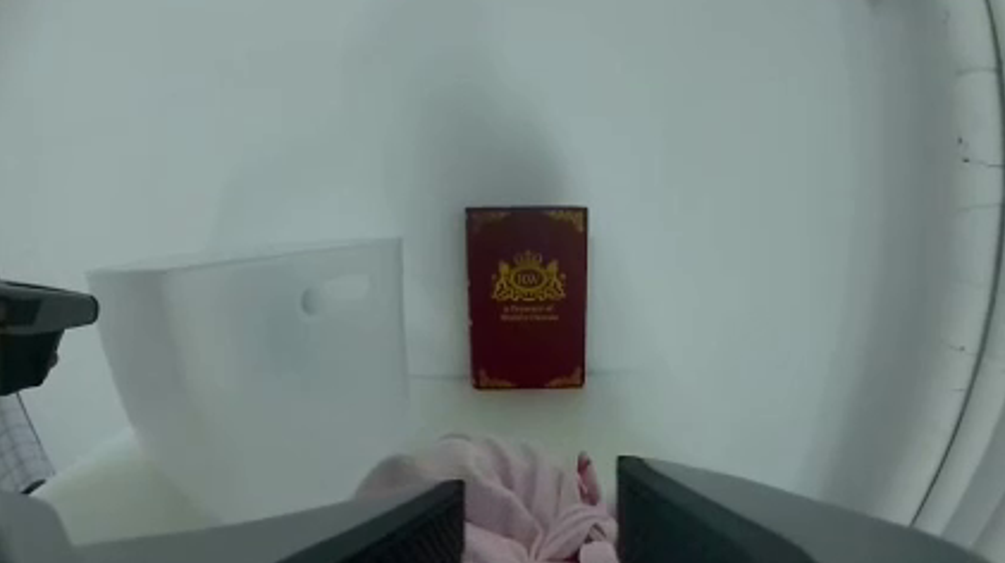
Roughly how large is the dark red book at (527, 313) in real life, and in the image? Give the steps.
Actual size ≈ 26.6 cm
Endpoints: (527, 208), (527, 387)
Apparent size = 387 - 208 = 179 px
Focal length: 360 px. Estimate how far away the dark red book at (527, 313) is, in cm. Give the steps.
Depth = focal length × actual size / apparent size = 360 × 26.6 / 179 = 53.5 cm
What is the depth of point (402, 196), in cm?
50.0
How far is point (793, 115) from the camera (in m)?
0.507
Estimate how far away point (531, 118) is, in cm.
48.9
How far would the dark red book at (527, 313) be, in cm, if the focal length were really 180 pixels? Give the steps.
Depth = focal length × actual size / apparent size = 180 × 26.6 / 179 = 26.7 cm
